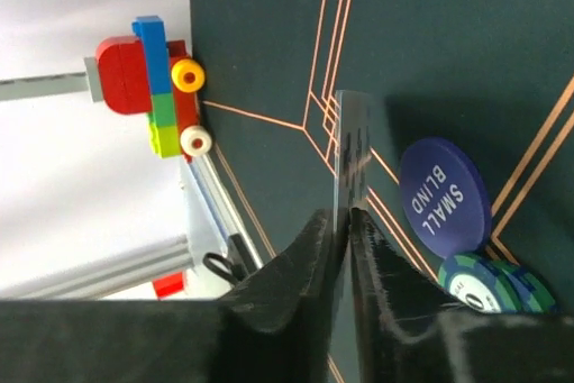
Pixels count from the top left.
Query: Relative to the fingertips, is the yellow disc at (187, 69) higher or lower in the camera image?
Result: Higher
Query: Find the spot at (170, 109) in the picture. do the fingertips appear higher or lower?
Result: Lower
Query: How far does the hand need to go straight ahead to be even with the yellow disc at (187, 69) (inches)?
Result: About 10.6 in
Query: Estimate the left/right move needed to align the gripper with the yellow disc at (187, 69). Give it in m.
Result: 0.135 m to the left
